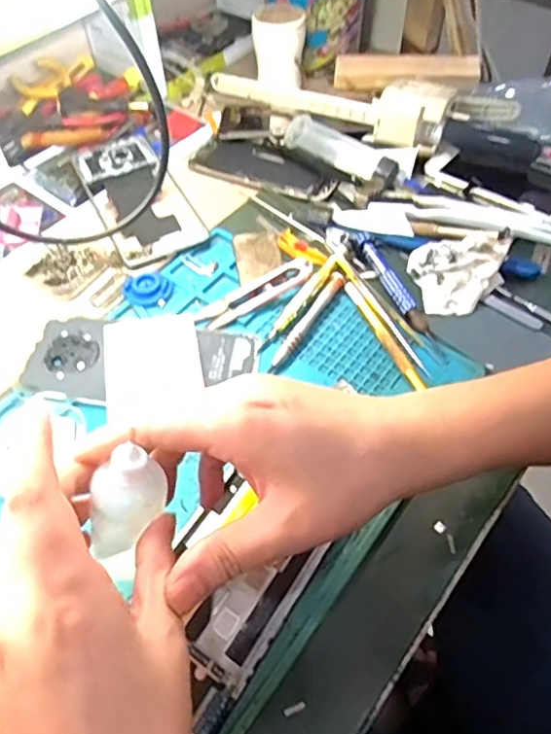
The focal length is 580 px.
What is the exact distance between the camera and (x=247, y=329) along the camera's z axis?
426 mm

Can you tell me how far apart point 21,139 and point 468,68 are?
45.8cm

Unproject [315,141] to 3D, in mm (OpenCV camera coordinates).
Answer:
(38, -212, 531)

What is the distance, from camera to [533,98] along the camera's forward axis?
561 millimetres

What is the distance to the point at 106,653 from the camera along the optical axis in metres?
0.193

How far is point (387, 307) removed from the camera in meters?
0.420

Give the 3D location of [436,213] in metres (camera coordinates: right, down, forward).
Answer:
(0.135, -0.130, 0.483)

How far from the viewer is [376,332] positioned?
416 millimetres

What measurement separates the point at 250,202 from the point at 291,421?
31.1cm

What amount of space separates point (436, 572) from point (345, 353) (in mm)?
156

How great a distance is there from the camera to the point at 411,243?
1.527ft

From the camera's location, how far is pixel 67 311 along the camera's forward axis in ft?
1.449

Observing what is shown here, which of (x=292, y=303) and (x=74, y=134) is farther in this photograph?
(x=74, y=134)

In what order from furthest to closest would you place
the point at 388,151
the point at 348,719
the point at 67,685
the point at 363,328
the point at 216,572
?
the point at 388,151, the point at 363,328, the point at 348,719, the point at 216,572, the point at 67,685

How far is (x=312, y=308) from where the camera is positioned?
426 millimetres

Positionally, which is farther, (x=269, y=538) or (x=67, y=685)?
(x=269, y=538)

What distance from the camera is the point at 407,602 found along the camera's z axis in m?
0.316

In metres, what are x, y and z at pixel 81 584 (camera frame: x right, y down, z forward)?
(-0.066, 0.074, 0.198)

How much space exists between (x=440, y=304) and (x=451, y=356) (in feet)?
0.163

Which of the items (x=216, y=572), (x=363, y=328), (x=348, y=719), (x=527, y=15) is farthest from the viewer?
(x=527, y=15)

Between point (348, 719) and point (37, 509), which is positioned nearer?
point (37, 509)

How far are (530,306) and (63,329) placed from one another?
0.345 m

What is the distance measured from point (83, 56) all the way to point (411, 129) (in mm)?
365
